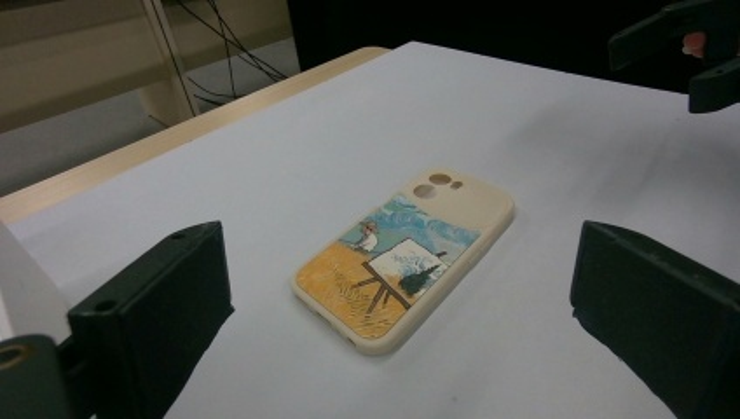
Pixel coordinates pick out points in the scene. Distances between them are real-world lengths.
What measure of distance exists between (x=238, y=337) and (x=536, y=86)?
0.447m

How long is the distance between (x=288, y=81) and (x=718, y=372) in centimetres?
59.4

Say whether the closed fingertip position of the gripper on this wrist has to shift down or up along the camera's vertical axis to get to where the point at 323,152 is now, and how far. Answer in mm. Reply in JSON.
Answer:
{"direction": "up", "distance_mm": 65}

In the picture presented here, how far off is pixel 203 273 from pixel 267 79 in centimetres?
229.1

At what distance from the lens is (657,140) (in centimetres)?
36.7

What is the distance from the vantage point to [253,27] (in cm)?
164.4

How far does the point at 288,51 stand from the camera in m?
2.464

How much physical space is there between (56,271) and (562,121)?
477 mm

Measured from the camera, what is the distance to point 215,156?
0.385m

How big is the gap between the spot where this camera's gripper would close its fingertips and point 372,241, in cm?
15.1

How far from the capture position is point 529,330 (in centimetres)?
21.9

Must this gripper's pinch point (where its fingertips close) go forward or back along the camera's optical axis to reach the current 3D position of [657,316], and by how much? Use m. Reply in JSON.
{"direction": "back", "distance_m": 0.041}

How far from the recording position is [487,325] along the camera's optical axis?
0.223 meters

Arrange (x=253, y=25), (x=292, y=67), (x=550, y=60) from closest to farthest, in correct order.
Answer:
(x=550, y=60), (x=253, y=25), (x=292, y=67)

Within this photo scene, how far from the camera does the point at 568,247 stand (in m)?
0.268

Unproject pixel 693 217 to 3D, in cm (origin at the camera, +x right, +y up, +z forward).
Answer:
(24.6, -0.6, 28.5)

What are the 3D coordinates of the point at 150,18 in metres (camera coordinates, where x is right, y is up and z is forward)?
(-0.789, 0.691, 1.354)

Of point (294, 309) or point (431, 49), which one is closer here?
point (294, 309)

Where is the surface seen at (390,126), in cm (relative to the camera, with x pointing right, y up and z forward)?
(2.2, 9.2, 41.7)

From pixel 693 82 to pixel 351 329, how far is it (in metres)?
0.236

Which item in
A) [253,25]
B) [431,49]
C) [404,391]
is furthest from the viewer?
[253,25]

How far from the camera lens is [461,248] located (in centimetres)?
25.8

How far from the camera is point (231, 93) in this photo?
206.1cm

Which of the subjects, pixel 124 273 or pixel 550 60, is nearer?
pixel 124 273

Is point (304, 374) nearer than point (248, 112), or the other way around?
point (304, 374)

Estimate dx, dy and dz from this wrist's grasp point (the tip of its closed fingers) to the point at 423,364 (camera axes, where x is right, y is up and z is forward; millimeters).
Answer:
(20, -77, 93)

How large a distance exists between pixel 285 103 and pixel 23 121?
1.337 metres
